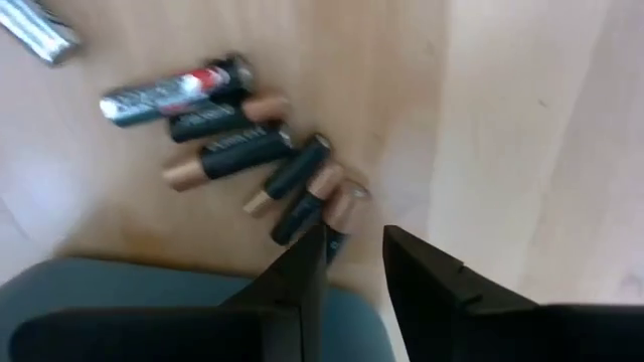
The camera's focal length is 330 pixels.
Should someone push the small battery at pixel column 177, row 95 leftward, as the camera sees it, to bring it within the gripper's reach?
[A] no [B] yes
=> [A]
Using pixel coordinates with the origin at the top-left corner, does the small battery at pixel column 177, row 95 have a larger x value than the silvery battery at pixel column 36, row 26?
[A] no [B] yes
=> [B]
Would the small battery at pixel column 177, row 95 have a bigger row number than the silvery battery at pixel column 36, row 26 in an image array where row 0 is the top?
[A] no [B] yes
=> [B]
